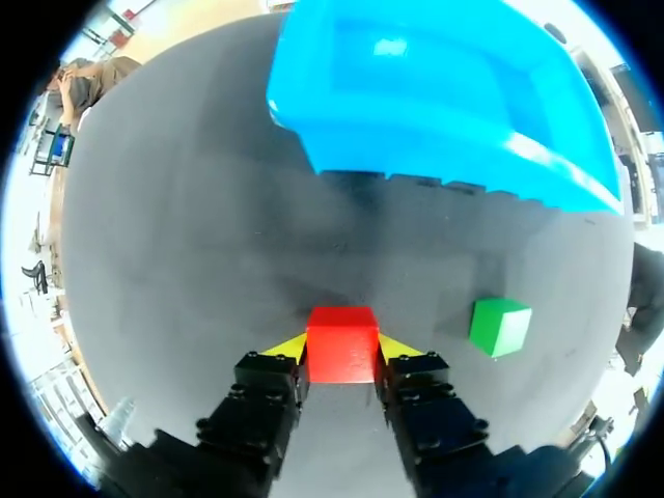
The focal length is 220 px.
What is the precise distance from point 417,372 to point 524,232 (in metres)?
0.129

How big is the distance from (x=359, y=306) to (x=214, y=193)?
0.354 feet

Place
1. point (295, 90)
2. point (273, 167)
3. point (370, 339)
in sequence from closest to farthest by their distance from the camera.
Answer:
1. point (295, 90)
2. point (370, 339)
3. point (273, 167)

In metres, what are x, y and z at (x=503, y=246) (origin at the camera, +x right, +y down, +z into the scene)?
(0.108, -0.005, 0.117)

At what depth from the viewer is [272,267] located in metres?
0.116

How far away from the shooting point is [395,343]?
9.1cm

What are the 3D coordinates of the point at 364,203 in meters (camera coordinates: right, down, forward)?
(0.012, -0.027, 0.113)

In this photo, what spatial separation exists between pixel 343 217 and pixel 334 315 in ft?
0.165

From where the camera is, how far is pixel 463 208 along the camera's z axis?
0.114 meters

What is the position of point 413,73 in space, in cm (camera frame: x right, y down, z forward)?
(4.7, -11.9, 10.1)

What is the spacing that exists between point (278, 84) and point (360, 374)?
0.112 metres

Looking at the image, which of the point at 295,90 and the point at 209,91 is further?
the point at 209,91

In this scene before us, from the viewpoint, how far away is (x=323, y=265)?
0.380 ft

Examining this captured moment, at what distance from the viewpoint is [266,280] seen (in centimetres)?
11.6

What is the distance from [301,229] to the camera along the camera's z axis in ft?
0.375

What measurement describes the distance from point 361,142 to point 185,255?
0.123m

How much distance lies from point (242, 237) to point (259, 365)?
0.072m

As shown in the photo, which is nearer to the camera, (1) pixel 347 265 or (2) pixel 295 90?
(2) pixel 295 90

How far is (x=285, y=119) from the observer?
46 millimetres

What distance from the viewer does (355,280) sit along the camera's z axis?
0.116 m

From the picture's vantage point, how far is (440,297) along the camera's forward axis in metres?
0.118

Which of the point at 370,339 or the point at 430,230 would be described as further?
the point at 430,230

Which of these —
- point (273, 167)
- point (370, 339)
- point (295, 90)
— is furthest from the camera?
point (273, 167)
